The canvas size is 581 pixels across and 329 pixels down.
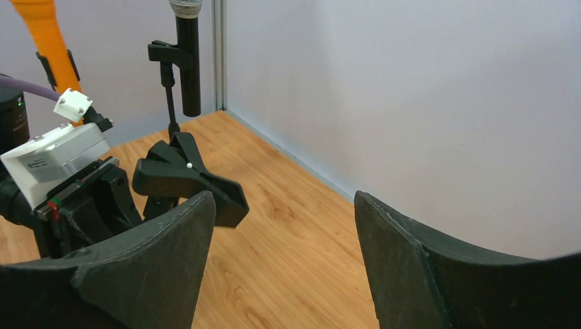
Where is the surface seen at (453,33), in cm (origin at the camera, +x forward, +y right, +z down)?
(45.4, 25.9, -20.1)

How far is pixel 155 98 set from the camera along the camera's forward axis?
826 millimetres

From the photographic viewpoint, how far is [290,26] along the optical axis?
2.203 feet

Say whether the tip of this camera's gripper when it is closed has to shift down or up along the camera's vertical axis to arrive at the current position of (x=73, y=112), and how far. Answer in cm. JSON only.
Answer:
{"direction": "up", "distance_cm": 5.7}

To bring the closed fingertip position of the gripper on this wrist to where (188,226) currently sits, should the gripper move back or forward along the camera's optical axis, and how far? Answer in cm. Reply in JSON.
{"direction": "back", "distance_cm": 4.1}

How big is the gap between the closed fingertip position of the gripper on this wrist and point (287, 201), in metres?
0.541

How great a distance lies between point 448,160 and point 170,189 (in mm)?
497

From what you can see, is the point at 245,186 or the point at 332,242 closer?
the point at 332,242

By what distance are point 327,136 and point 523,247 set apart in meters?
0.432

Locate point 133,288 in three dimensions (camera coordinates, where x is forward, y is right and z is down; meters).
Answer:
(0.070, -0.037, 0.030)

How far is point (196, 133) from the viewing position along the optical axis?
2.766 feet

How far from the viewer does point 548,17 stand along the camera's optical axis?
0.376 metres

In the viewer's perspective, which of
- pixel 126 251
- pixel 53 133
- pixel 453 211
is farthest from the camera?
pixel 453 211

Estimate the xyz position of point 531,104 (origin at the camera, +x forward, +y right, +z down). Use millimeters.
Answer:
(417, 350, -84)

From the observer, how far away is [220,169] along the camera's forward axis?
74.0cm

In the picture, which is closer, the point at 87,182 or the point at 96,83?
the point at 87,182

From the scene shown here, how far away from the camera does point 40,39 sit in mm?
398

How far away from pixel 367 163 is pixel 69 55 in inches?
22.71

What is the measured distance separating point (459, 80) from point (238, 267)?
497 mm

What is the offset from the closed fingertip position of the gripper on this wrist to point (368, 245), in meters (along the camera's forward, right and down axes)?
(-0.022, 0.041, 0.018)

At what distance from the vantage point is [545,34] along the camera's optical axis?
38.2 cm

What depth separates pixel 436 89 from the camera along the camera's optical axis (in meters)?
0.500

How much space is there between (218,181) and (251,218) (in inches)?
17.43

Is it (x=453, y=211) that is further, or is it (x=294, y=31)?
(x=294, y=31)

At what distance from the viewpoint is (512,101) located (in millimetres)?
432

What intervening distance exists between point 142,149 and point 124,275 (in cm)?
77.6

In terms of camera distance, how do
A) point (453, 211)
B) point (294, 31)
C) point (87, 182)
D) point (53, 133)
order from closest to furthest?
point (53, 133)
point (87, 182)
point (453, 211)
point (294, 31)
